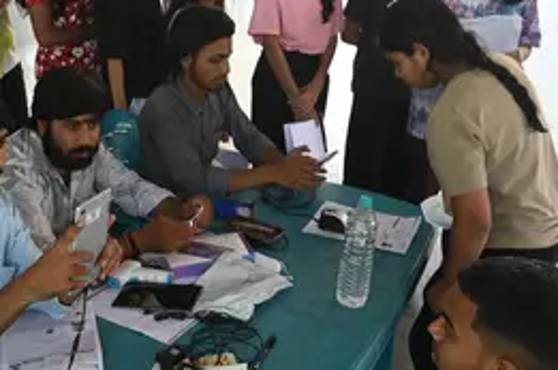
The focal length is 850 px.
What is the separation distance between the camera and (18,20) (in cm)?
794

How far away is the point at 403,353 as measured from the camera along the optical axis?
3269 millimetres

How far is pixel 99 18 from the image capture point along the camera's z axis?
3.31 meters

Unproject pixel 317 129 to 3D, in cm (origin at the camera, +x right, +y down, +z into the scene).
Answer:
(14, -20, 306)

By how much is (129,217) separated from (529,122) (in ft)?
3.85

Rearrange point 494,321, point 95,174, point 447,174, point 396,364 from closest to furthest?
1. point 494,321
2. point 447,174
3. point 95,174
4. point 396,364

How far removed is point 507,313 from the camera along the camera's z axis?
1.44 meters

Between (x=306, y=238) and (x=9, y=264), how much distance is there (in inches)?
32.7

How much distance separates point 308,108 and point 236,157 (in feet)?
1.56

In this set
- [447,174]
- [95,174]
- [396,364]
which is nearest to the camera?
[447,174]

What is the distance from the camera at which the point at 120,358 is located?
6.06 feet

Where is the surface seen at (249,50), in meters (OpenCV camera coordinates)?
(-0.25, -1.09, 6.87)

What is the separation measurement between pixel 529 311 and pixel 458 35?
0.97 meters

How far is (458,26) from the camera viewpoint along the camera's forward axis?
221 cm

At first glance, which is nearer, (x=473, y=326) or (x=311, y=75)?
(x=473, y=326)

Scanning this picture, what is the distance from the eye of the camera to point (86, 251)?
180 cm

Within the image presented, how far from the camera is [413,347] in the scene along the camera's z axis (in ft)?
8.26

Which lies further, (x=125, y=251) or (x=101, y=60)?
(x=101, y=60)

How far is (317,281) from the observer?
2.21 metres

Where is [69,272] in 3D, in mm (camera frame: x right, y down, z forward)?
(-436, 182, 1760)

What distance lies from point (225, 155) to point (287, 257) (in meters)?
0.98

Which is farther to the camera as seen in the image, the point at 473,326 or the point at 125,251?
the point at 125,251

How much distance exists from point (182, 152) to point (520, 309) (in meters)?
1.48
